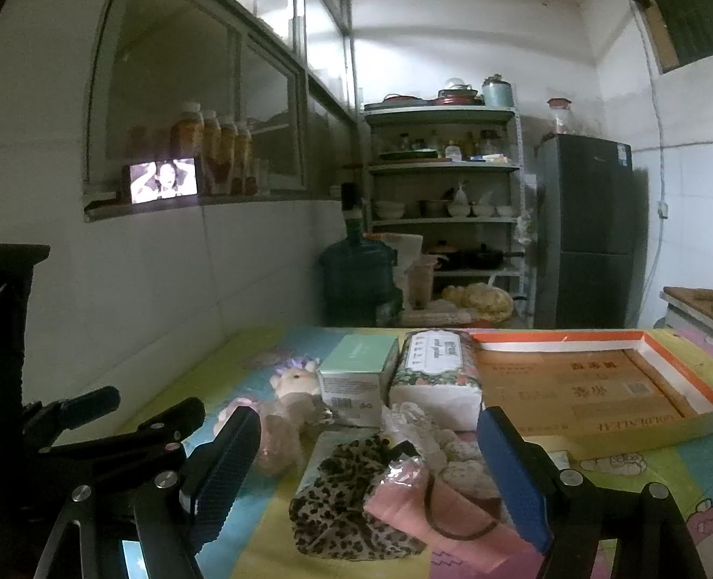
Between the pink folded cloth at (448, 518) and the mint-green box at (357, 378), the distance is seventeen centimetres.
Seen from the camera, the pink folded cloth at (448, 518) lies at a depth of fifteen centimetres.
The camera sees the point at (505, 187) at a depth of two hundred eight centimetres.
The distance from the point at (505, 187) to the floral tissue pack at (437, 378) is two hundred twenty centimetres.
